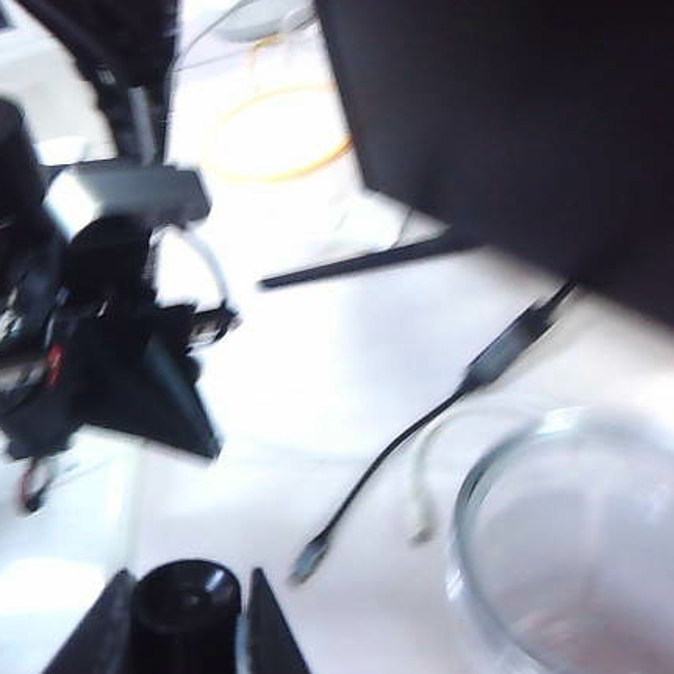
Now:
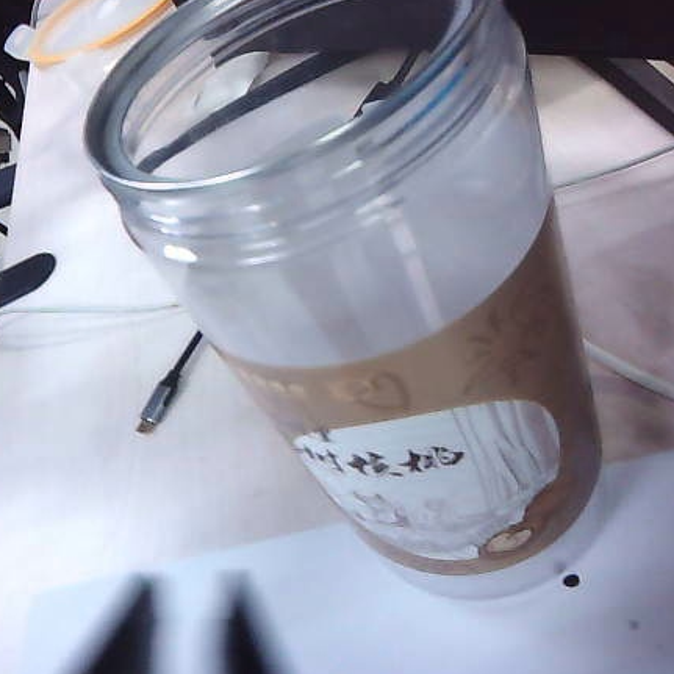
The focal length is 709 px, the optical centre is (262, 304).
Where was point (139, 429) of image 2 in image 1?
[288, 580]
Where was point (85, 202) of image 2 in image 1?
hidden
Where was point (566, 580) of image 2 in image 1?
out of view
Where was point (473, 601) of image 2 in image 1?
out of view
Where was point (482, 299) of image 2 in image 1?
out of view
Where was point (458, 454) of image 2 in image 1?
out of view
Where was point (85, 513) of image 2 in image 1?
hidden
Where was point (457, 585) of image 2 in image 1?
out of view
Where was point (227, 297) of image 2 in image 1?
out of view
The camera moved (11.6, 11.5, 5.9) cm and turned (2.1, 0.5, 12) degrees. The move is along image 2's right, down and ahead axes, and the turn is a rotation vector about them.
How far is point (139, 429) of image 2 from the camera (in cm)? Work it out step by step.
Same point in image 1: (288, 580)
Lens distortion: small
Corrected for the turn = (288, 580) rotated by (-2.1, -0.5, -12) degrees = (343, 599)
Shift in x = 343 - 139 = 204 px
Pixels from centre = 343 - 262 = 81 px
Depth = (focal length · move right - pixels from centre · move ahead) / shift = (709 · 11.6 - 81 · 5.9) / 204 = (8224.4 - 477.9) / 204 = 7746.5 / 204 = 38.0 cm
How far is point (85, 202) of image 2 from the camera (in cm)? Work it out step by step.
Same point in image 1: hidden, so can't triangulate
Depth ≈ 57.5 cm
